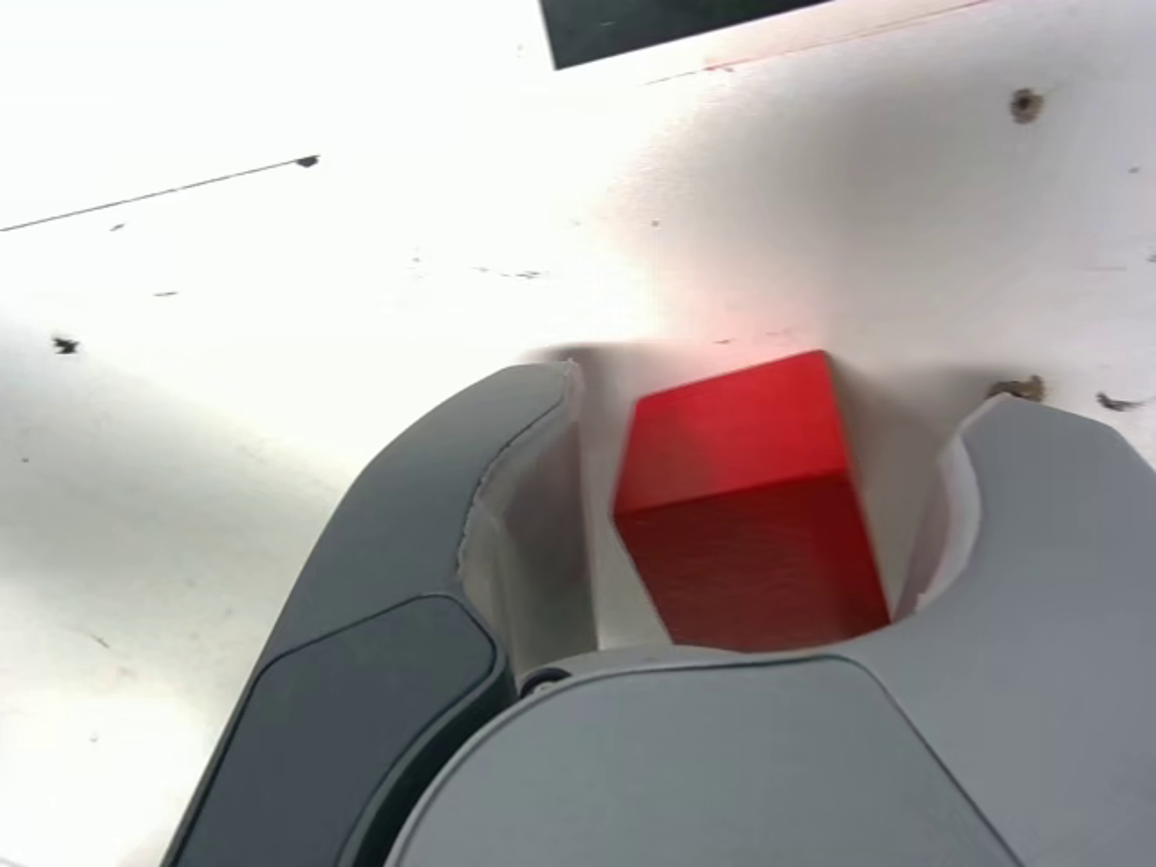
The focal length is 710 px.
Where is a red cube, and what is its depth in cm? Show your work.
Position in the image: (736, 504)
Opposite edges: (626, 544), (853, 489)
Apparent size = sqrt((853 - 626)^2 + (544 - 489)^2) = 234 px
True size: about 4.0 cm
Distance = focal length * true size / apparent size = 710 * 4.0 / 234 = 12.1 cm
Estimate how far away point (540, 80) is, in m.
0.122
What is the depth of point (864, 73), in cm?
11.2
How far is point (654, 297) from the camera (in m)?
0.140
